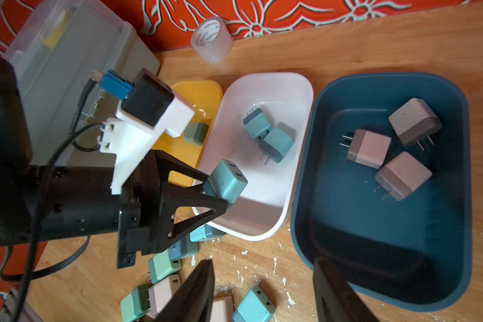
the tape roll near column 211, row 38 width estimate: 9.2 cm
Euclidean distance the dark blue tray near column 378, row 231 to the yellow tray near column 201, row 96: 40.9 cm
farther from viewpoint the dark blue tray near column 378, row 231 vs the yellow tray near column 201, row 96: the yellow tray
